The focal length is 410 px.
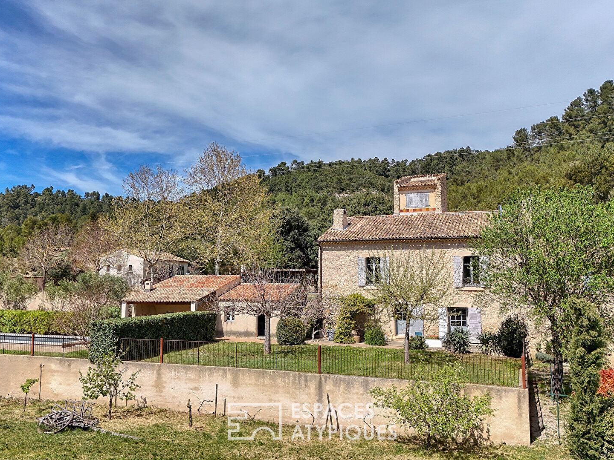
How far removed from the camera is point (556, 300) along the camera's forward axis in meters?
12.9

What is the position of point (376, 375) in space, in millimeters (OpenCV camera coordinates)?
(2082, 4359, 12253)

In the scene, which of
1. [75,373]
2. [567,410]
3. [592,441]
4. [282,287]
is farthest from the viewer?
[282,287]

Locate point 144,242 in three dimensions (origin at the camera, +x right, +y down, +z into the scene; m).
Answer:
(-12.32, 0.99, 31.19)

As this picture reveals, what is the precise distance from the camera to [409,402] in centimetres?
1050

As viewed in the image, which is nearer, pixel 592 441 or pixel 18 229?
pixel 592 441

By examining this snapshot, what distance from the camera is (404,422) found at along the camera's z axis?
35.3 ft

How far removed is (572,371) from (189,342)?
11964 mm

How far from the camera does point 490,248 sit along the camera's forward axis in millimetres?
14435

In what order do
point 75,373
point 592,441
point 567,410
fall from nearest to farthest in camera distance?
point 592,441 < point 567,410 < point 75,373

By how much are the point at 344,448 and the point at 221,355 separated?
5.41m

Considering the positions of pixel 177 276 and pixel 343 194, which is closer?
pixel 177 276

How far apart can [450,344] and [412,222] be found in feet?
23.8

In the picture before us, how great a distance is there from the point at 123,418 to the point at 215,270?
67.7 feet

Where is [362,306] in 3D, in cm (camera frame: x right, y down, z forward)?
(283, 387, 2077)

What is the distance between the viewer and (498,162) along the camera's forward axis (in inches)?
2263

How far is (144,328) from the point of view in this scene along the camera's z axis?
56.2ft

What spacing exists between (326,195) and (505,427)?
58.3m

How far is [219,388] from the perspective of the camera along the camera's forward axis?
43.8 ft

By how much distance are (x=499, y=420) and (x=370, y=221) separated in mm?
14705

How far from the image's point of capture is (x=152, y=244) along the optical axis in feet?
103

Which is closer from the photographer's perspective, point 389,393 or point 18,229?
point 389,393

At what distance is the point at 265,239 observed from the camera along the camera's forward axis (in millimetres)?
32673
